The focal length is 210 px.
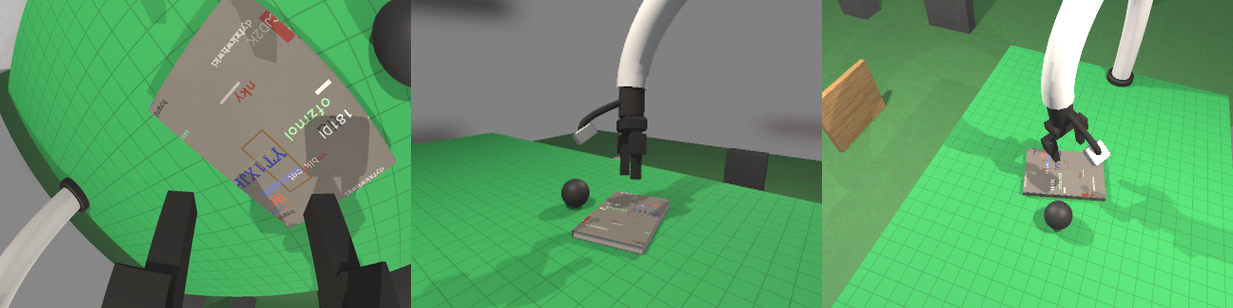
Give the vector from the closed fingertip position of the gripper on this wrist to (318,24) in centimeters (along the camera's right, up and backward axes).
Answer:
(6.0, 12.9, -1.4)

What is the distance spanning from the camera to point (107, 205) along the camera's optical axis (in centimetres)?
38.1

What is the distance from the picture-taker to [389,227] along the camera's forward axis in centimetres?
18.1

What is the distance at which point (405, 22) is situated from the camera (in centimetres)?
5.7

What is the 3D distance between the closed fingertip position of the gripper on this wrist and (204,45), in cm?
12.5

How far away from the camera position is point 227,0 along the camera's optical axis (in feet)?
0.411

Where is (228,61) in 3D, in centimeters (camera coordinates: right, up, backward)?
(1.7, 7.3, -15.1)

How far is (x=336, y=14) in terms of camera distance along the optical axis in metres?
0.110

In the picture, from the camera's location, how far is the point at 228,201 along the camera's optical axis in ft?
0.817

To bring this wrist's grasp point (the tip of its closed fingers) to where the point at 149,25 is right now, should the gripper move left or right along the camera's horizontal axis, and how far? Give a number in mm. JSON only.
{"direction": "left", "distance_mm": 84}

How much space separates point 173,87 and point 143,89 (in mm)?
51

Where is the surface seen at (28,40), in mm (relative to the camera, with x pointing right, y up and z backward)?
(-344, 208, -248)

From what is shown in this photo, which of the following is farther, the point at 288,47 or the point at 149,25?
the point at 149,25

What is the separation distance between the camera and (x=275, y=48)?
0.132 m

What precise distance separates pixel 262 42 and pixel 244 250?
0.285 meters

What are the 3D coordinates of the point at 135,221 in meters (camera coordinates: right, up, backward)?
(-0.136, -0.129, -0.368)

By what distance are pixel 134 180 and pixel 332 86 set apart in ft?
0.922

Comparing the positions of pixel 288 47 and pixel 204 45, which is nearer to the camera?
pixel 288 47

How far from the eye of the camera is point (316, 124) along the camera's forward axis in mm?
149

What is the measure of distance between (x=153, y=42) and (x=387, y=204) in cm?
31.5

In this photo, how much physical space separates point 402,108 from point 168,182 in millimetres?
282

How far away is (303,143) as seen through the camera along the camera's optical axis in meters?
0.161

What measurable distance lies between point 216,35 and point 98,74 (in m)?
0.165
